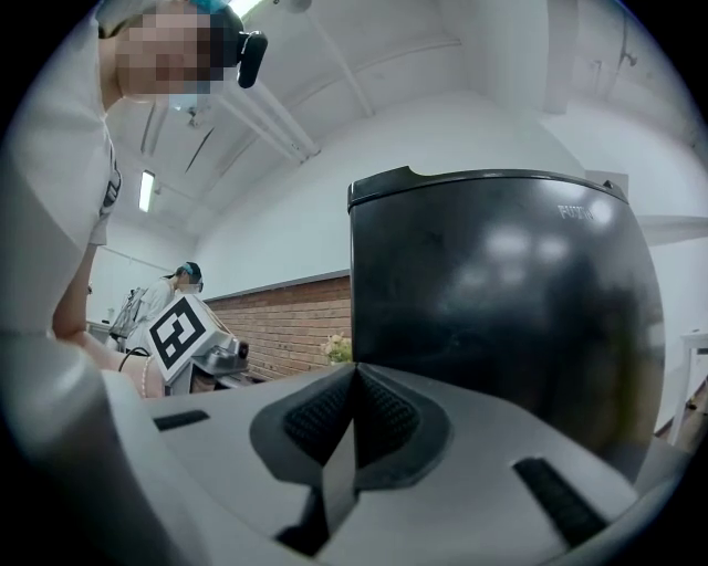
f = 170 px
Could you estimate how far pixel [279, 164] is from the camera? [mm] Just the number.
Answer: 1837
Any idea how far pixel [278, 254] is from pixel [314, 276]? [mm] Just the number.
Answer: 468
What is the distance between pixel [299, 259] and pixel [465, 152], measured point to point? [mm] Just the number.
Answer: 1301
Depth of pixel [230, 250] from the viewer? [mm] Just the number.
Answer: 1789
